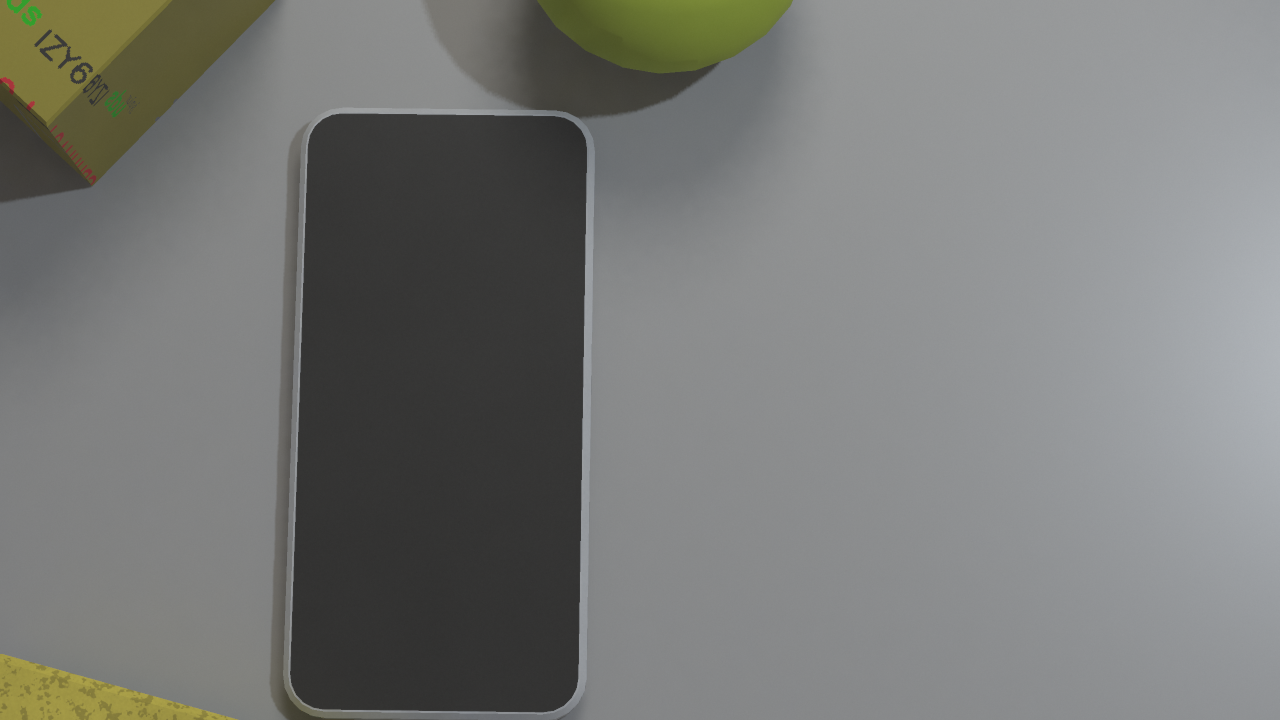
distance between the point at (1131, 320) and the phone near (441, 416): 7.2 inches
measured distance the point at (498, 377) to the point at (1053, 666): 6.4 inches
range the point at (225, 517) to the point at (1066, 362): 8.8 inches
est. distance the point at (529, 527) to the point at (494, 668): 1.5 inches
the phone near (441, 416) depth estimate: 30.2 inches
